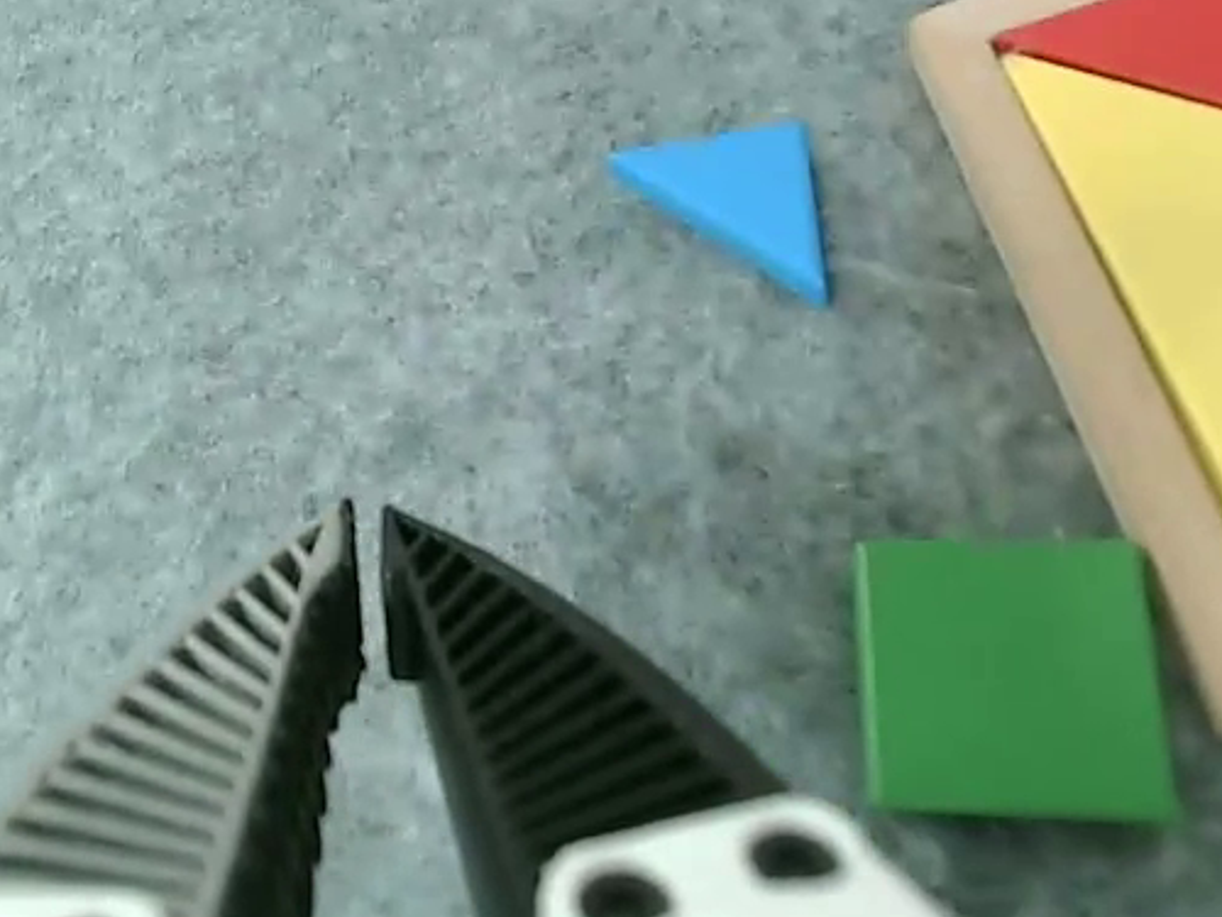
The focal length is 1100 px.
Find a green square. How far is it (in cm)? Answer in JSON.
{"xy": [1013, 676], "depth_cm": 14.6}
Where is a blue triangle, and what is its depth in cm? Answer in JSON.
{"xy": [744, 199], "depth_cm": 18.7}
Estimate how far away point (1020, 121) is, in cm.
17.9
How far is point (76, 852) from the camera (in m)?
0.08
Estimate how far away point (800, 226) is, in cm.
18.1
